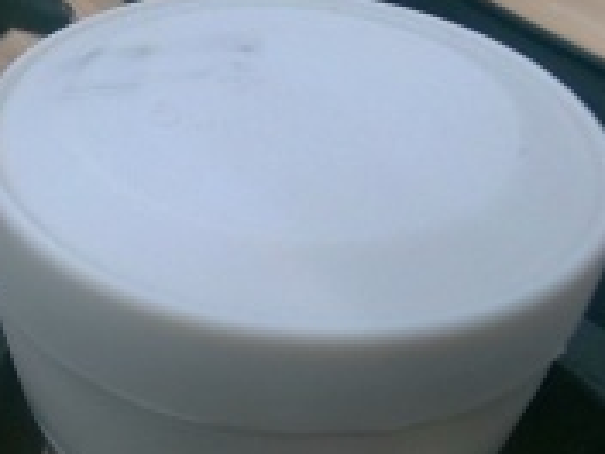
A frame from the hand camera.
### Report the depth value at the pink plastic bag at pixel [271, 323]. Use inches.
Not found

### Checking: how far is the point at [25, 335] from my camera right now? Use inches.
2.5

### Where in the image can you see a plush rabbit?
Not in the image

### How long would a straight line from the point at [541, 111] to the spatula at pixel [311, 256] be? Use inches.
No spatula visible

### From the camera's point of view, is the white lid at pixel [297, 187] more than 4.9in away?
No

